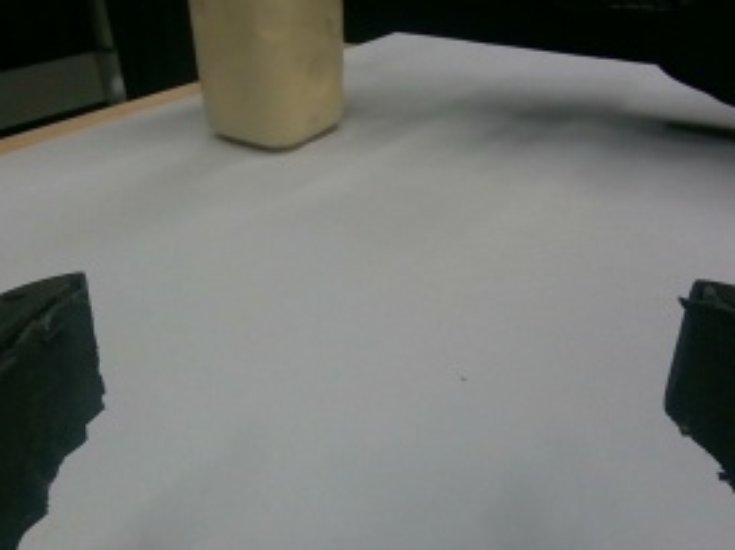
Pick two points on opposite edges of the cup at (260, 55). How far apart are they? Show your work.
Physical size ≈ 10.1 cm
Edges: (195, 60), (343, 50)
Size in pixels = √((343 − 195)² + (60 − 50)²) = 148 px
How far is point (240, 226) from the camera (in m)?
0.318
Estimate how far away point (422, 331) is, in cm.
23.8
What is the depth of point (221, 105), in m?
0.406
